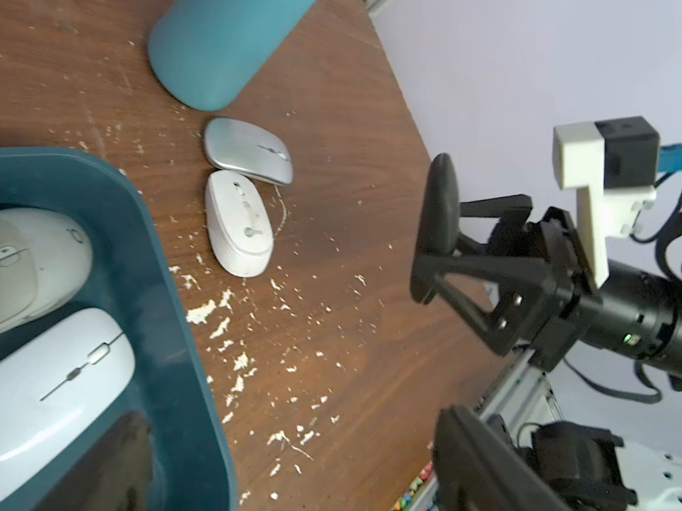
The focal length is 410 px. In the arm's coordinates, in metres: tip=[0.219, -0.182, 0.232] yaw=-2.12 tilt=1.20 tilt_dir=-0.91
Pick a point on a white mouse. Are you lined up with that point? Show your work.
White mouse: at (6, 425)
Where the gripper would land if lowered straight down: (46, 466)
Offset right in the image ≈ -0.025 m
Offset up in the image ≈ 0.015 m
Image right, in the arm's axes = (cos(yaw), sin(yaw)) = (cos(-2.12), sin(-2.12)) = (-0.522, -0.853)
Image up, in the arm's axes = (-sin(yaw), cos(yaw)) = (0.853, -0.522)
Move = offset right × image right + offset up × image up = -0.025 × (-0.522, -0.853) + 0.015 × (0.853, -0.522) = (0.026, 0.013) m
Goal = tip + move = (0.219, -0.182) + (0.026, 0.013) = (0.245, -0.169) m
Length of the move = √(0.026² + 0.013²) = 0.029 m
Lined up (within 0.02 m)? 0.029 ≥ 0.02, so no
